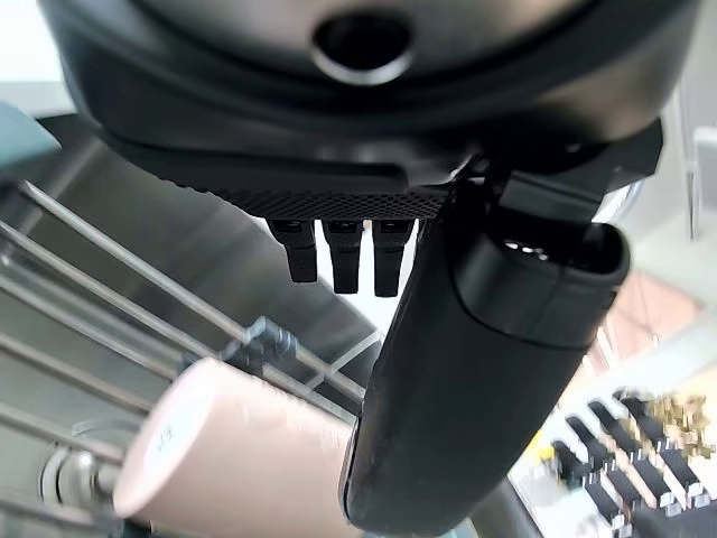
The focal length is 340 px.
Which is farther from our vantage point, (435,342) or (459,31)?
(435,342)

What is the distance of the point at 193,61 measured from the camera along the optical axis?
1.89 inches

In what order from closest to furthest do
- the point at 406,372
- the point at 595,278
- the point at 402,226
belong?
1. the point at 595,278
2. the point at 406,372
3. the point at 402,226

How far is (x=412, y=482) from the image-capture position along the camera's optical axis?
0.10m

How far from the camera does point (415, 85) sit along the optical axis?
0.05 meters

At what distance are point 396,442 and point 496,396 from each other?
0.106 feet

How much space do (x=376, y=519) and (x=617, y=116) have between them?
0.12 meters

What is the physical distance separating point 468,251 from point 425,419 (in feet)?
0.15

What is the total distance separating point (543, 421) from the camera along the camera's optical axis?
0.267 feet

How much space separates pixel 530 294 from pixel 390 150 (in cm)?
3.7

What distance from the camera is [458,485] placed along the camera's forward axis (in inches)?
3.71

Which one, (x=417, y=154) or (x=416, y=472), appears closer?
(x=417, y=154)

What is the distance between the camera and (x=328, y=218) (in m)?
0.10

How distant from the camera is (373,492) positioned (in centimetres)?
10.4

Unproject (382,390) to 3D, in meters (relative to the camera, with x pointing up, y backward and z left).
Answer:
(-0.030, -0.094, -0.002)

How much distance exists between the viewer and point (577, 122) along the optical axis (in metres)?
0.05

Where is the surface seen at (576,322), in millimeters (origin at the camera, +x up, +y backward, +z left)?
(-8, -67, -39)

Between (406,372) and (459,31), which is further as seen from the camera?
(406,372)

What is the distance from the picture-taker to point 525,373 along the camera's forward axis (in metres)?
0.07

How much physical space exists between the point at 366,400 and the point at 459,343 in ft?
0.15

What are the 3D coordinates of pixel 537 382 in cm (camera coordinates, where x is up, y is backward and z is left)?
(-2.2, -7.4, -3.5)

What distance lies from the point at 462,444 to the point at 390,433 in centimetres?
1.9

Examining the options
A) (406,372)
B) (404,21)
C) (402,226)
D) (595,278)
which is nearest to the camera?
(404,21)
